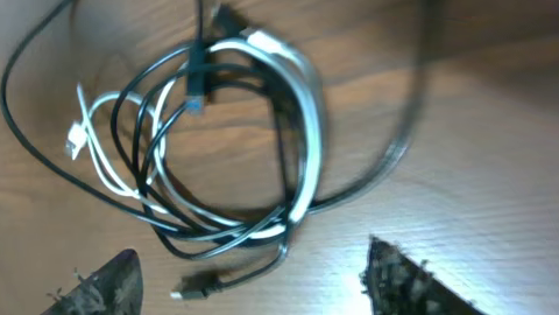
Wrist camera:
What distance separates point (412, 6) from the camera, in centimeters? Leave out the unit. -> 17.8
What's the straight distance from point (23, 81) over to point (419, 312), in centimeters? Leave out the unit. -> 37.1
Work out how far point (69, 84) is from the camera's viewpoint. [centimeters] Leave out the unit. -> 29.1
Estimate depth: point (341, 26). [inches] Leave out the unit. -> 7.6
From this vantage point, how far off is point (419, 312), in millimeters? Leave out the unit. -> 70
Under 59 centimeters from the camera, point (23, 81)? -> yep
